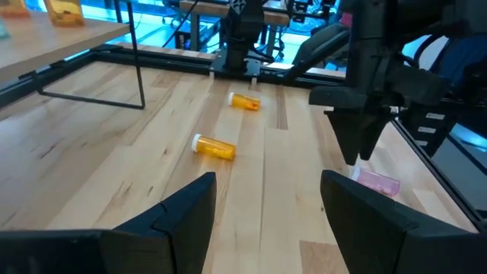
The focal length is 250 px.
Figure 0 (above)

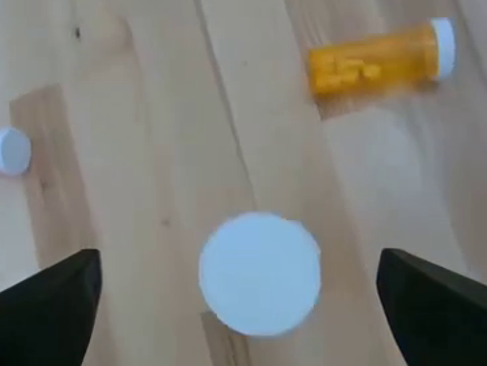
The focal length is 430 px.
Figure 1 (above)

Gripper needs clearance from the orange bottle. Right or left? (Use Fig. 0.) Right
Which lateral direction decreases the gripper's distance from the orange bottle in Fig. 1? Right
